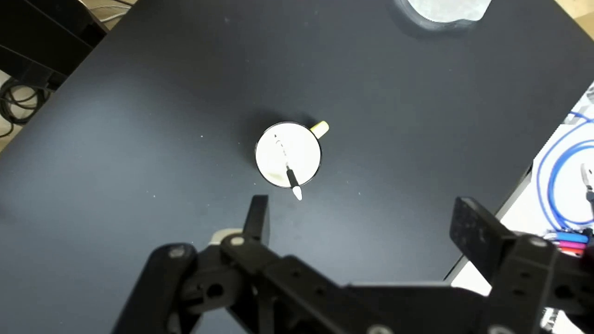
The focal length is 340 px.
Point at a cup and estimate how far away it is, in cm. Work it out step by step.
Location: (287, 146)
Endpoints: (255, 155), (321, 154)
Size in the image = sqrt((321 - 255)**2 + (155 - 154)**2) = 66 px
Physical size ~ 9.4 cm
Distance from the camera = focal length * physical size / size in the image = 340 * 9.4 / 66 = 48.4 cm
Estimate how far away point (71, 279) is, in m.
0.526
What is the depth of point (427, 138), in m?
0.601
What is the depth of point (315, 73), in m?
0.573
